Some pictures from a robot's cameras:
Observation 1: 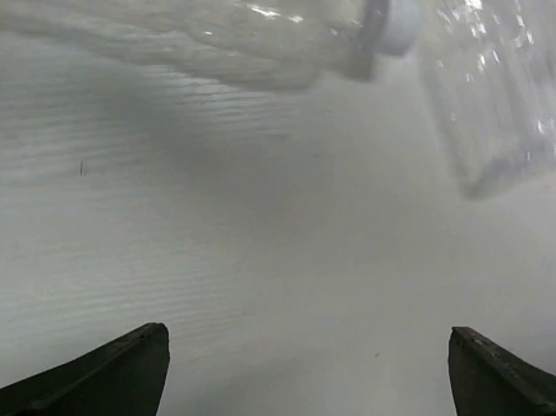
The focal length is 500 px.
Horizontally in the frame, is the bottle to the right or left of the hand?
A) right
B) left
A
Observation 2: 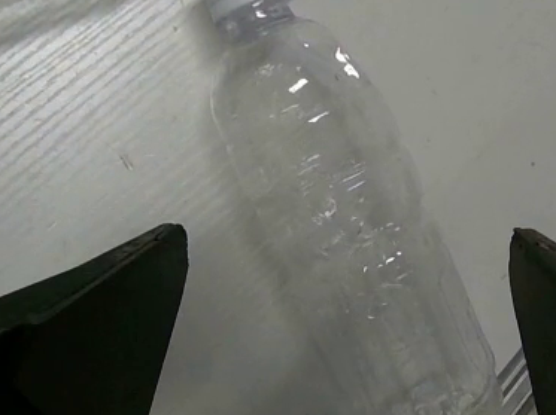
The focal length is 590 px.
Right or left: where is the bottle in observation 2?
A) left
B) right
B
